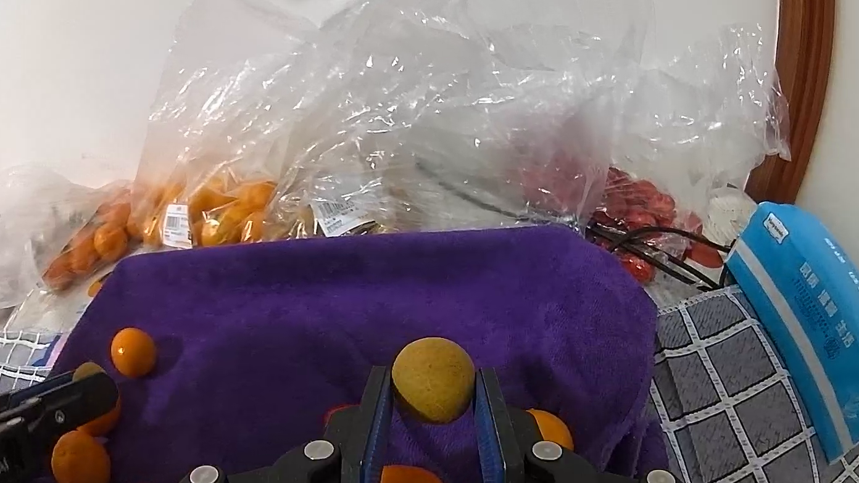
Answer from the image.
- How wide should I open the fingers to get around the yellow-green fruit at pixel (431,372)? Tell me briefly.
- 24 millimeters wide.
